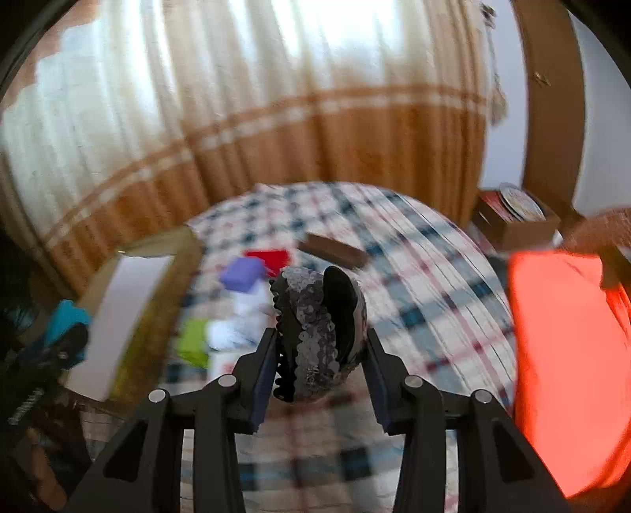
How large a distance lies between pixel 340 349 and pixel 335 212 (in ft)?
0.986

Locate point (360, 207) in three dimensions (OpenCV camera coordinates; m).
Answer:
(0.064, -0.098, 0.356)

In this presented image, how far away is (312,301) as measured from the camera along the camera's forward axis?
11.2cm

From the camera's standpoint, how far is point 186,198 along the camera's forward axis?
24.96 inches

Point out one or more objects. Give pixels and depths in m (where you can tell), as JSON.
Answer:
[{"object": "orange cloth", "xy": [564, 355]}, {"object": "sequined pouch", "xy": [315, 327], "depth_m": 0.105}]

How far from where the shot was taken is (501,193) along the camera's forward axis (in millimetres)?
747

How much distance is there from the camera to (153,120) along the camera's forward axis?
478 millimetres

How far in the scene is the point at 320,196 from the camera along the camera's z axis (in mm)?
413

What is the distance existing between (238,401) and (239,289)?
187mm

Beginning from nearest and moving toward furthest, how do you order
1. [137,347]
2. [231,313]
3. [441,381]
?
[441,381], [137,347], [231,313]

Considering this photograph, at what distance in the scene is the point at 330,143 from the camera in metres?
0.586

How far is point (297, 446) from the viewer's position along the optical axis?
5.62 inches

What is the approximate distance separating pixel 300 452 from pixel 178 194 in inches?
28.69

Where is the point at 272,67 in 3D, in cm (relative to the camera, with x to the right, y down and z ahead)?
(-10.7, -47.7, 41.0)

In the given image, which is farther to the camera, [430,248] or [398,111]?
[398,111]

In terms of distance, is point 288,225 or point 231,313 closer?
point 231,313

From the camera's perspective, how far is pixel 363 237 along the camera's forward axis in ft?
1.024

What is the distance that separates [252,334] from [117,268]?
0.357 metres
